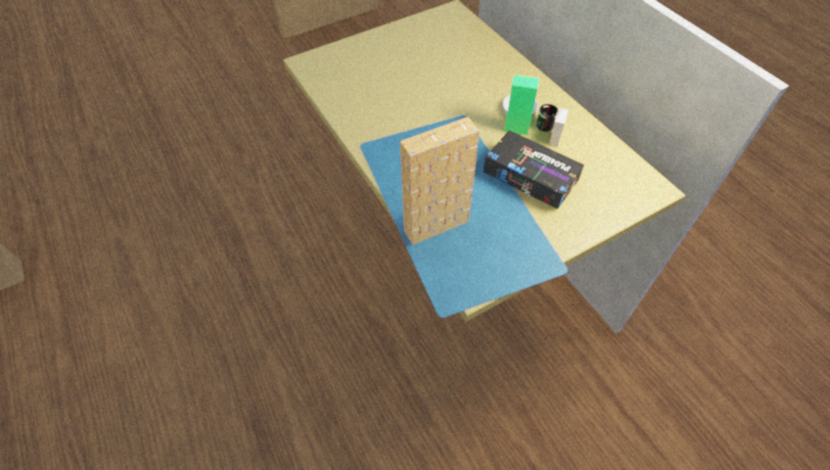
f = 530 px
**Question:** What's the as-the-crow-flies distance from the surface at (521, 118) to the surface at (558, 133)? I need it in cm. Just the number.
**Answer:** 9.2

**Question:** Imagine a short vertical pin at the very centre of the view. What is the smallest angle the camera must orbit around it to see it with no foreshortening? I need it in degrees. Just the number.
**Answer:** 54

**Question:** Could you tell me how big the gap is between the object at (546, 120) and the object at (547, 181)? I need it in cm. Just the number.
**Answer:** 9.2

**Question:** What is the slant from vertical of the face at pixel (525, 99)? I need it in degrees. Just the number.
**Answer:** 0

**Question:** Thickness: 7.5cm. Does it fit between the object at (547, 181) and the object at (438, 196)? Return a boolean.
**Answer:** true

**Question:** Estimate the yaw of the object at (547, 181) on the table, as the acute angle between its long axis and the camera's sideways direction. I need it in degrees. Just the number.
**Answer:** 36

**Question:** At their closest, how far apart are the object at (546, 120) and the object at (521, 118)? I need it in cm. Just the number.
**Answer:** 1.5

